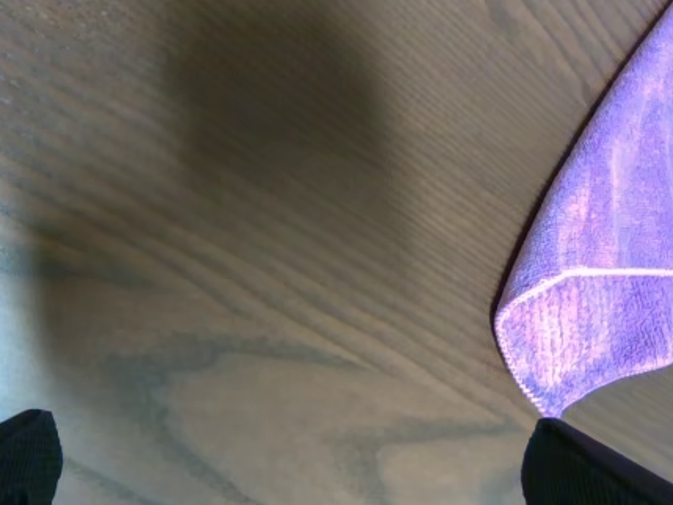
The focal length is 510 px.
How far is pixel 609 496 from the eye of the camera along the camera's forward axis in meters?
0.074

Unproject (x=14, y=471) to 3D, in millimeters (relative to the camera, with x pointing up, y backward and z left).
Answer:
(-35, -76, 52)

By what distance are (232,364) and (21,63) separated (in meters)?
0.128

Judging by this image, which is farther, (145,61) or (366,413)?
(366,413)

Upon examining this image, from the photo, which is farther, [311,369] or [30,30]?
[311,369]

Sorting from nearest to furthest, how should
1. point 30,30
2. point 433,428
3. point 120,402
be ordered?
point 30,30 < point 120,402 < point 433,428

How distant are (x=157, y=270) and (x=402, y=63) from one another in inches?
5.51

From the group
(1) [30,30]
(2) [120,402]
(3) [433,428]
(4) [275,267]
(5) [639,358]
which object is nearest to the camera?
(1) [30,30]

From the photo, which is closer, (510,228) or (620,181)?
(510,228)

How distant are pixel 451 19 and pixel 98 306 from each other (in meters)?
0.200

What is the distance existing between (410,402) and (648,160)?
0.212 m

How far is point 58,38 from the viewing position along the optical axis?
0.518ft

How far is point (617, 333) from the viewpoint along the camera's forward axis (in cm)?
31.8

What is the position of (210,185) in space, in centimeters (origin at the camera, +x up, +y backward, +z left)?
(2.5, -18.9, 4.8)

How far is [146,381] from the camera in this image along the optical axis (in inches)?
7.11

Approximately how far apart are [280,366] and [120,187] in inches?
3.74

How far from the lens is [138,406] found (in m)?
0.180

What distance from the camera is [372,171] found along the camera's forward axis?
0.227 metres

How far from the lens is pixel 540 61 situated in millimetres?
278

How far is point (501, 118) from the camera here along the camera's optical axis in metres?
0.266

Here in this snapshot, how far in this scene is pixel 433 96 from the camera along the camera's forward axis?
24.2 centimetres

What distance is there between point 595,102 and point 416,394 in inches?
7.72

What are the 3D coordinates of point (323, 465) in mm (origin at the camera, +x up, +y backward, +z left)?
(-94, -224, 6)
